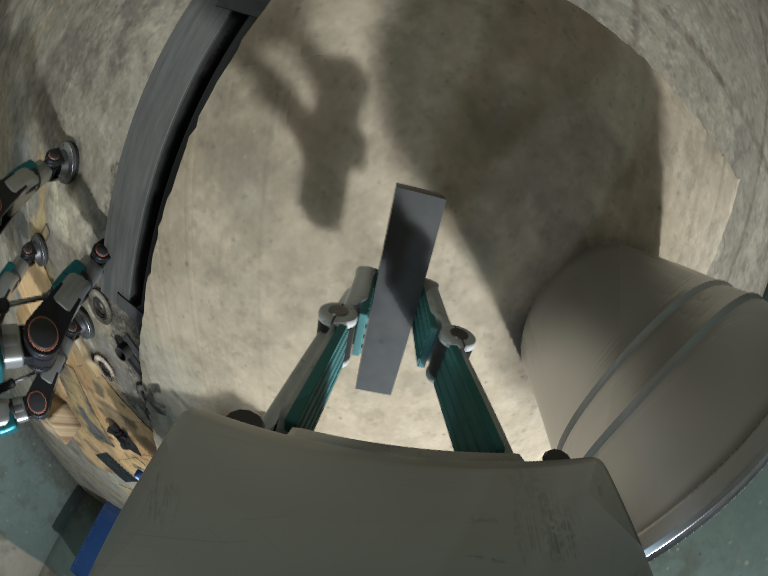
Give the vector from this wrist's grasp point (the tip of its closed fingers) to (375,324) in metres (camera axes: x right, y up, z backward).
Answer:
(-0.011, -0.012, 0.002)

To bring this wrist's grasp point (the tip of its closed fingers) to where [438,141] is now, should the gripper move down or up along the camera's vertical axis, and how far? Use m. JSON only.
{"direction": "up", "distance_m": 0.134}

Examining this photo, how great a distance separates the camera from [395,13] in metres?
0.184

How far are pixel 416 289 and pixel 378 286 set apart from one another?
0.020 metres

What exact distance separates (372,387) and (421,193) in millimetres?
125

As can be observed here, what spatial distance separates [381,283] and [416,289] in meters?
0.019

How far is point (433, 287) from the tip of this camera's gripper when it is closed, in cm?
2.5

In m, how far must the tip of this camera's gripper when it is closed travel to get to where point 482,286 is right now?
0.147

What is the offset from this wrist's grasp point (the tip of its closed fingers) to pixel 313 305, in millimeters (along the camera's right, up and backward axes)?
(-78, -9, -128)

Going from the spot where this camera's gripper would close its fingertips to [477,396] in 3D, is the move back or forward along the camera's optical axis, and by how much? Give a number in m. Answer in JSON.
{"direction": "back", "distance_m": 0.078}

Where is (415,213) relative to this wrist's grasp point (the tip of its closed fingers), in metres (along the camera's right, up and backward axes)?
(0.010, 0.045, 0.028)

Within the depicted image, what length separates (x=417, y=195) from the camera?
140mm

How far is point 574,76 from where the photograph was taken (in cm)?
19.5

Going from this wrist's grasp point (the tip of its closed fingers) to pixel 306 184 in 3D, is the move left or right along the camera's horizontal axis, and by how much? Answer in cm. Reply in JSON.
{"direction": "left", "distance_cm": 7.5}

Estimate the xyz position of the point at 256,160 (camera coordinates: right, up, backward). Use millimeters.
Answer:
(-117, 117, -242)

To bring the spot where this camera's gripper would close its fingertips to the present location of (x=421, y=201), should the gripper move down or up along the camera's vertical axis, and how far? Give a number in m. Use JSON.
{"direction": "up", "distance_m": 0.051}

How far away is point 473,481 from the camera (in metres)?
0.045

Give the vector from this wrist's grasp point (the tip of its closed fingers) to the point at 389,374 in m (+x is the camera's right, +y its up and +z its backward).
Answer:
(-0.002, -0.046, -0.013)

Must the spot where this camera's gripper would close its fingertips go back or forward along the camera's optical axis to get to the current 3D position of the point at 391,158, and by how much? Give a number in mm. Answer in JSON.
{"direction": "forward", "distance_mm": 69}

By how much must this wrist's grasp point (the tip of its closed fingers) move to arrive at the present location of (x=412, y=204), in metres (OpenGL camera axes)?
(0.008, 0.049, 0.030)
